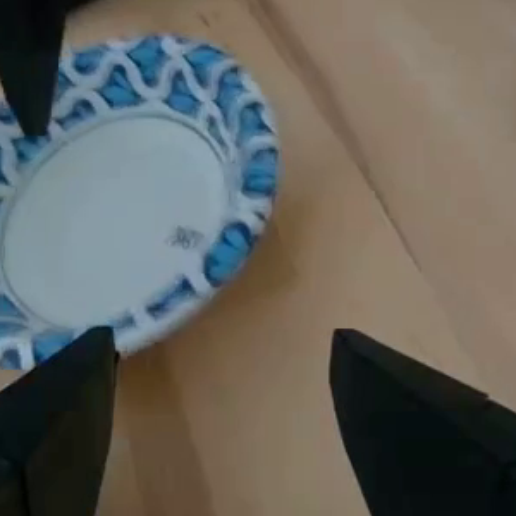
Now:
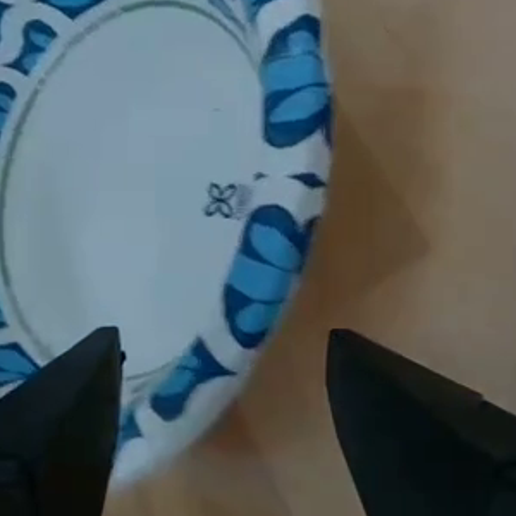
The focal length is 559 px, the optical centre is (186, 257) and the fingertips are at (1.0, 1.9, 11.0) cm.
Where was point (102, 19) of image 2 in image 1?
[129, 116]
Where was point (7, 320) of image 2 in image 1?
out of view
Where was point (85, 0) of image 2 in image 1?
[124, 101]
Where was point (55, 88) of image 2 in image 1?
[79, 146]
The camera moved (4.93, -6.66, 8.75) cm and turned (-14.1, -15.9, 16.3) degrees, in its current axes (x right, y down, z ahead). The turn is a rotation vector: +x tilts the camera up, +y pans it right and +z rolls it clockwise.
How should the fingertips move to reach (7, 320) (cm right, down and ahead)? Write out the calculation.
Match in image 1: out of view, so can't triangulate
Estimated depth ≈ 20.5 cm
Right of the camera = (x − centre x) × depth / focal length = (7 − 186) × 20.5 / 559 = -6.6 cm
Down from the camera = (y − centre y) × depth / focal length = (320 − 257) × 20.5 / 559 = 2.3 cm
Offset = (right, down, depth) − fingertips = (-6.6, 2.3, 20.5) − (1.0, 1.9, 11.0) = (-7.6, 0.4, 9.5) cm
Is that point where the fingertips would close? no
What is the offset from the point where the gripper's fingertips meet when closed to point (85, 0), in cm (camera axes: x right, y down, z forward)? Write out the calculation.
Match in image 1: (124, 101)
Lens distortion: small
Corrected for the turn = (124, 101) rotated by (14.1, 15.9, -16.3) degrees = (214, -55)
Parallax in x = 214 − 85 = 129 px
Pixels from centre = 214 − 186 = 28 px
Depth = (focal length × move right − pixels from centre × move ahead) / parallax = (559 × 4.93 − 28 × 8.75) / 129 = (2755.87 − 245) / 129 = 2510.87 / 129 = 19.5 cm
Right of the camera = (x − centre x) × depth / focal length = (85 − 186) × 19.5 / 559 = -3.5 cm
Down from the camera = (y − centre y) × depth / focal length = (0 − 257) × 19.5 / 559 = -9.0 cm
Offset = (right, down, depth) − fingertips = (-3.5, -9.0, 19.5) − (1.0, 1.9, 11.0) = (-4.5, -10.9, 8.5) cm
Is that point where the fingertips would close? no
